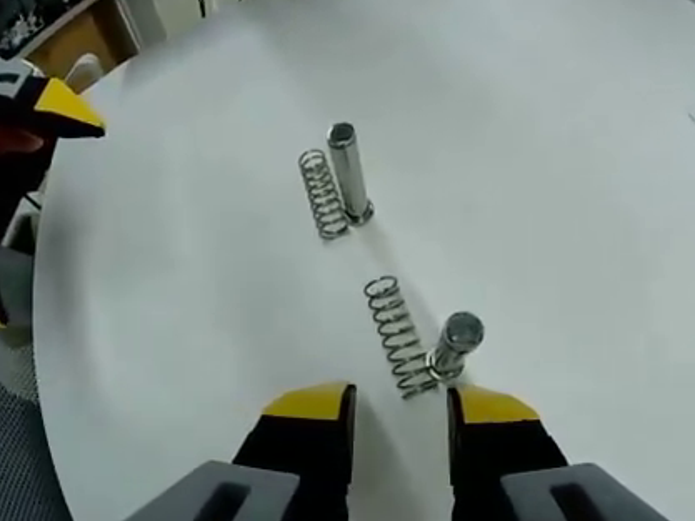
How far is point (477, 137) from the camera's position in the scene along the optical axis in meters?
0.195

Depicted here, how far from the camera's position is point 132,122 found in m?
0.267

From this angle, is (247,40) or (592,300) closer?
(592,300)

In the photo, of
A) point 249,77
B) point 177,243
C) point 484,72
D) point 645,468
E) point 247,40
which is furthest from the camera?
point 247,40

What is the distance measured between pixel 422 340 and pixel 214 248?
0.396 feet

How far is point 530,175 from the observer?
0.582 ft

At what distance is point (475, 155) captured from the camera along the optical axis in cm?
18.9

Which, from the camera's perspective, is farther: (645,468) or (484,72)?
(484,72)

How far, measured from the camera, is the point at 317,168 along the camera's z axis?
20.0 centimetres

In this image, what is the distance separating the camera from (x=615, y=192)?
6.43 inches

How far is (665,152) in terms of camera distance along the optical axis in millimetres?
169

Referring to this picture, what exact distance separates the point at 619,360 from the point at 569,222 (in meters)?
0.079

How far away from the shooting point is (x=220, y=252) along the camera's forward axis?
0.610 ft

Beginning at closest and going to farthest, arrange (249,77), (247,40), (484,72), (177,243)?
(177,243)
(484,72)
(249,77)
(247,40)

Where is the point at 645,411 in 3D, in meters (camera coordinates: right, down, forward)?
(0.137, 0.077, 0.111)

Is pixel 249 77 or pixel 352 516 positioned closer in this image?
pixel 352 516

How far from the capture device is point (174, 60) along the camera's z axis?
0.310m

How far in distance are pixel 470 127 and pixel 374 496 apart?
0.209 metres

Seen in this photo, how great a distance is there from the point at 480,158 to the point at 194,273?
175 millimetres

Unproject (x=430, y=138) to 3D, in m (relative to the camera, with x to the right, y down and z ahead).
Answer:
(0.049, -0.073, 0.199)

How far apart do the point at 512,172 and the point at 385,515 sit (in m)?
0.187

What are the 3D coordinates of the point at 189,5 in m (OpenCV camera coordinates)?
(-1.428, -2.078, 2.180)

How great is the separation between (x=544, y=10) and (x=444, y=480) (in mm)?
429
